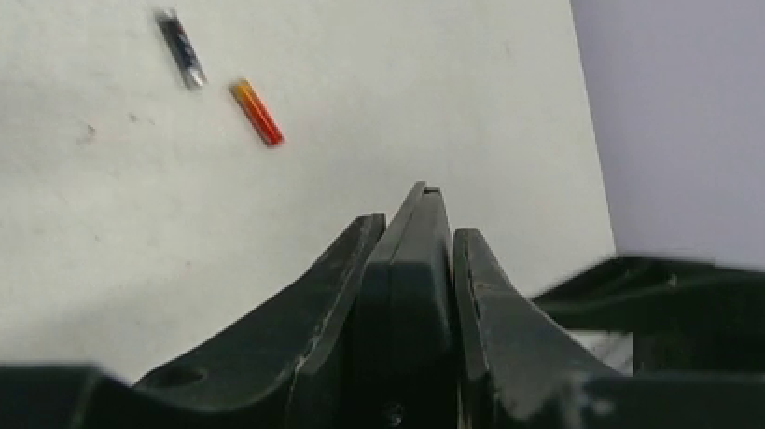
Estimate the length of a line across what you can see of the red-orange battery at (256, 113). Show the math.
Actual size ≈ 4.3 cm
Edges: (236, 83), (278, 145)
Apparent size = √((278 - 236)² + (145 - 83)²) = 75 px
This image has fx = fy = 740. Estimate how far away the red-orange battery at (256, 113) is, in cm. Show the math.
Distance = focal length × actual size / apparent size = 740 × 4.3 / 75 = 42.4 cm
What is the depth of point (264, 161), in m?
0.431
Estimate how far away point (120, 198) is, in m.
0.352
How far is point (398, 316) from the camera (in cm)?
9.5
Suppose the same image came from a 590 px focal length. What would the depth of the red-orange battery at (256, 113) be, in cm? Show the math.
Distance = focal length × actual size / apparent size = 590 × 4.3 / 75 = 33.8 cm
